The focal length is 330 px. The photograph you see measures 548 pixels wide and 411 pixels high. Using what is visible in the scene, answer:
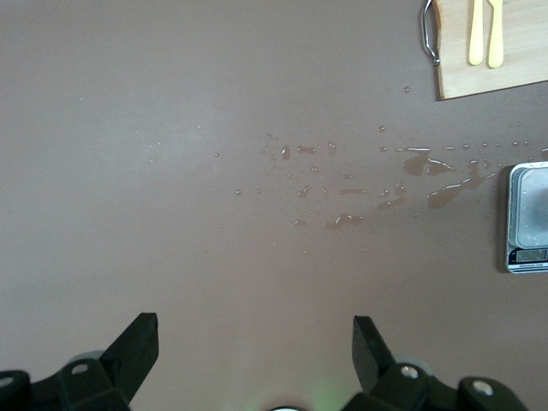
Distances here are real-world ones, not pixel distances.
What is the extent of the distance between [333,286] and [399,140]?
0.984ft

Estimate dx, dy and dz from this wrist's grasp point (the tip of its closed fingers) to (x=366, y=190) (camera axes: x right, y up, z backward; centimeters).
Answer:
(17.6, 9.7, -44.7)

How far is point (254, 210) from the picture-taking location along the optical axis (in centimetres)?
62.6

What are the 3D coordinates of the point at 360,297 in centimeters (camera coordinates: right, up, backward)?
(16.6, -17.4, -65.2)

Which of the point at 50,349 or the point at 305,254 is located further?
the point at 50,349

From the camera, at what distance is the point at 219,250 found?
0.64m

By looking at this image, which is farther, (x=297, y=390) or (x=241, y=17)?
(x=297, y=390)

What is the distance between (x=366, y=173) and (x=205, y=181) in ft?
0.97

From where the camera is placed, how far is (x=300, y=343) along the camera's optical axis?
2.220 feet

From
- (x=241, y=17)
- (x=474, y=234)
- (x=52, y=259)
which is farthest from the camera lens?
(x=52, y=259)

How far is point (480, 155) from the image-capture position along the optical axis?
1.941 feet

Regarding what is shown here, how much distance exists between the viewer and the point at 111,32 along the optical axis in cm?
57.3

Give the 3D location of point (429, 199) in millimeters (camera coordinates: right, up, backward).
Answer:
(282, 19, -610)

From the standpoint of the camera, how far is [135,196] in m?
0.63

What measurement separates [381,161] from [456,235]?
203 mm

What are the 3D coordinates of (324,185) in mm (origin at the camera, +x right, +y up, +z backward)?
(87, 44, -612)

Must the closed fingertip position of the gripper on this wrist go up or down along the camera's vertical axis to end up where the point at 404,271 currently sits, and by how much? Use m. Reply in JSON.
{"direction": "down", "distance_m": 0.059}

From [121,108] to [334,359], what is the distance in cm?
64.0

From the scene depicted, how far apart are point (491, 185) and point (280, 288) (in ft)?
1.44

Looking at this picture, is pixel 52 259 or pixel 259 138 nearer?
pixel 259 138

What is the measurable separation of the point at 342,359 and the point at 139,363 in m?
0.63

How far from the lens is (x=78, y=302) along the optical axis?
0.68m

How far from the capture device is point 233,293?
66.0 cm

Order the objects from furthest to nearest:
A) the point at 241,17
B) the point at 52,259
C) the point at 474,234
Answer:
the point at 52,259, the point at 474,234, the point at 241,17

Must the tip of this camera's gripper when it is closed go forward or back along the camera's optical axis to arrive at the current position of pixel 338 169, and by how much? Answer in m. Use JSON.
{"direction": "forward", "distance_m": 0.441}

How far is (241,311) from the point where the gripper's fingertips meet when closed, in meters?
0.53

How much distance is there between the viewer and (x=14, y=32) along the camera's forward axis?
0.58 metres
